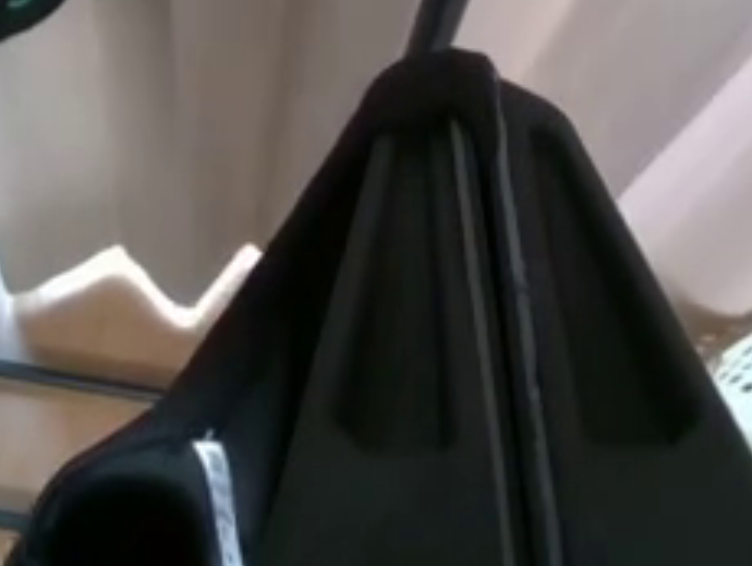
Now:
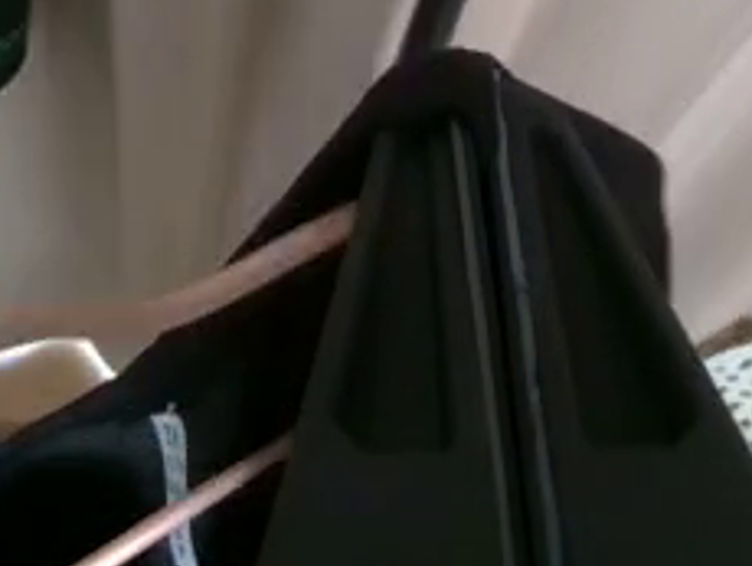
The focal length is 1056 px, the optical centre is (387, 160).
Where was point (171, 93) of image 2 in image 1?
[221, 32]
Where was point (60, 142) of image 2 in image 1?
[114, 77]
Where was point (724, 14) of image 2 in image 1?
out of view
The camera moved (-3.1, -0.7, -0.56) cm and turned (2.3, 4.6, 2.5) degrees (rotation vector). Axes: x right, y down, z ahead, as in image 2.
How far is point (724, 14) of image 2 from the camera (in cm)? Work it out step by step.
Same point in image 1: out of view, so can't triangulate
Depth ≈ 69.5 cm
